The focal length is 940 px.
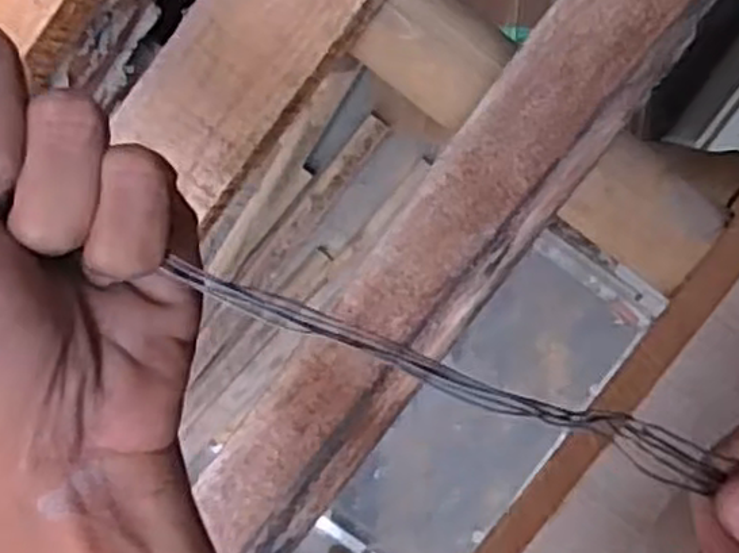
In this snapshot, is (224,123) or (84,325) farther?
(224,123)

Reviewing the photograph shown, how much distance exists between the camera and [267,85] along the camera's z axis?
387 millimetres

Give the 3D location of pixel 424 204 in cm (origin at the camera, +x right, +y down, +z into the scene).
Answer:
(2.3, -3.0, 39.3)

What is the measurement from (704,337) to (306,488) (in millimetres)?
184

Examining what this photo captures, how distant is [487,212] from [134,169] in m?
0.21

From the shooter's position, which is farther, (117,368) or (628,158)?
(628,158)

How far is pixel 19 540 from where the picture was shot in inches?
8.47

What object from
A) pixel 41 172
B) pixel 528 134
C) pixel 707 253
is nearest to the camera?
pixel 41 172

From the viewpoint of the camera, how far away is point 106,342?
0.701ft

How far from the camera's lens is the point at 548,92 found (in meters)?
0.38

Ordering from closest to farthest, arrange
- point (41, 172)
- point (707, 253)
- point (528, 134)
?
point (41, 172) → point (528, 134) → point (707, 253)

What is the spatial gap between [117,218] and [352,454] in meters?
0.25

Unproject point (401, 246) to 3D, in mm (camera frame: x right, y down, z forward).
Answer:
(14, -13, 398)

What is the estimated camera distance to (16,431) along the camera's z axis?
199 mm

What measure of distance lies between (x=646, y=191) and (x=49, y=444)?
1.000 ft

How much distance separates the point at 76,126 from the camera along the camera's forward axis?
19.9 cm

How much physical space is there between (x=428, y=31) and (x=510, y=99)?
2.30 inches

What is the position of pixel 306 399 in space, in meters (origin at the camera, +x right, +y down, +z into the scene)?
(-0.026, 0.052, 0.413)

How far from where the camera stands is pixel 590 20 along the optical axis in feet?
1.23

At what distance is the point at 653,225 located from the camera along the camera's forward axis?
0.43 metres

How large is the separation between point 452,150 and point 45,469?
229 millimetres

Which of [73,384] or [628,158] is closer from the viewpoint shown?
[73,384]

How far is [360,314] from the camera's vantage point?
1.327 ft
